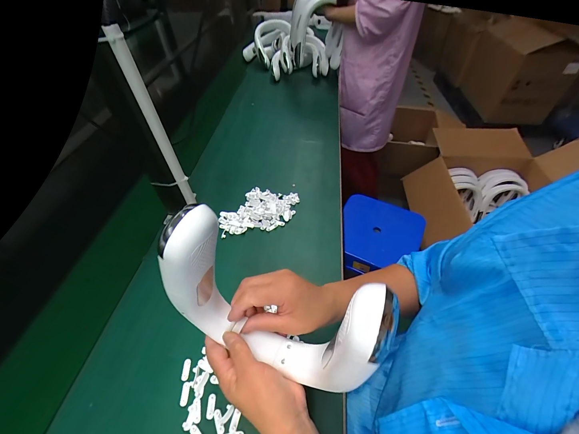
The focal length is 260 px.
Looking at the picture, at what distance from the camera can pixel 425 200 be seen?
1.335m

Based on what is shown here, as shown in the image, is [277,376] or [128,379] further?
[128,379]

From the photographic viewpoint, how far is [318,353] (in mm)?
298

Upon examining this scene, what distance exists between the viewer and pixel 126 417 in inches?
14.34

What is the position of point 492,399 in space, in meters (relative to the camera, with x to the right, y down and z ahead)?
(0.156, 0.140, 0.203)

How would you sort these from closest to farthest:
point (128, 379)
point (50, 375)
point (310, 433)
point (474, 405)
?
point (474, 405) → point (310, 433) → point (128, 379) → point (50, 375)

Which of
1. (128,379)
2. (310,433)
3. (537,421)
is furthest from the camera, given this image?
(128,379)

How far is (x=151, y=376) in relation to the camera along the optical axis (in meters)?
0.393

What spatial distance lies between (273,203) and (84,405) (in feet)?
1.465

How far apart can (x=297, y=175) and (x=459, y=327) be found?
482mm

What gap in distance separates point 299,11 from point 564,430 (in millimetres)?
1001

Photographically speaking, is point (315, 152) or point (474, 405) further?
point (315, 152)

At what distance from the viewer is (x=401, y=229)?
0.998 metres

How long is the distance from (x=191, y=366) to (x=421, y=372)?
12.33 inches

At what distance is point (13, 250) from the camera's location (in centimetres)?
52.7

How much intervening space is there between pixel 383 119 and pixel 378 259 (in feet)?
1.815

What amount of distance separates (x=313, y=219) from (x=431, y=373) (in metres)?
0.360

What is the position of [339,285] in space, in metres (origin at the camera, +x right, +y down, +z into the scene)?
(0.069, 0.096, 0.365)

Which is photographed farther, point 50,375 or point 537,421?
point 50,375

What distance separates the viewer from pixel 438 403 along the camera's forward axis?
21.7 cm

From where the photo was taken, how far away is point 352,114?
1065mm

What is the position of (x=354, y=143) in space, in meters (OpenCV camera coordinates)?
(0.276, -0.312, 1.116)

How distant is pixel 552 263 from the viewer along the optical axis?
0.166 m
